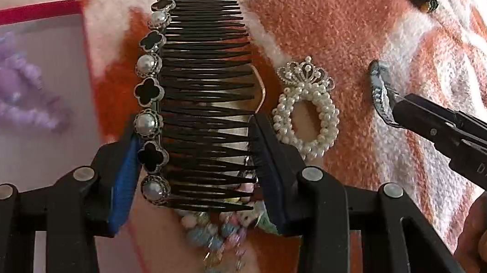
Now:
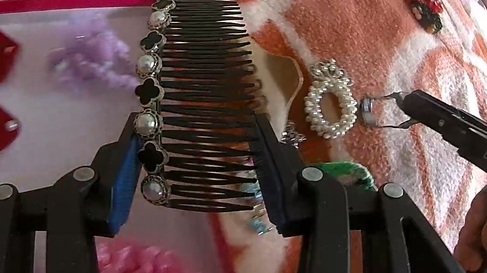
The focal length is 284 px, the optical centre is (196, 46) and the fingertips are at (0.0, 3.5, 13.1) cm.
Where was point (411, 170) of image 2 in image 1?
[407, 187]
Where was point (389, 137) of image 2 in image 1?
[381, 149]
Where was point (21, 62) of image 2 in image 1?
out of view
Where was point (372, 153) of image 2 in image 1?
[360, 173]
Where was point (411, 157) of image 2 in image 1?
[407, 172]
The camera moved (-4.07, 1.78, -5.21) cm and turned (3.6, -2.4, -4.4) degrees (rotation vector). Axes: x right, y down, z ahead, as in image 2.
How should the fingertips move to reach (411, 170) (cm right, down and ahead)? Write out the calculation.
In image 1: (407, 187)
Lens distortion: too large to triangulate
Depth ≈ 20.1 cm
Right of the camera ≈ 21.4 cm
Down from the camera ≈ 12.3 cm
From the fingertips = (right, down, depth) − fingertips = (21.4, 12.3, 20.1) − (0.0, 3.5, 13.1) = (21.4, 8.8, 7.0) cm
Between the fingers? no
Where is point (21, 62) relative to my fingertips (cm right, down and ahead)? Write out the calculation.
In image 1: out of view, so can't triangulate
Depth ≈ 19.5 cm
Right of the camera ≈ -14.0 cm
Down from the camera ≈ 1.3 cm
From the fingertips = (right, down, depth) − fingertips = (-14.0, 1.3, 19.5) − (0.0, 3.5, 13.1) = (-14.0, -2.2, 6.4) cm
Between the fingers? no
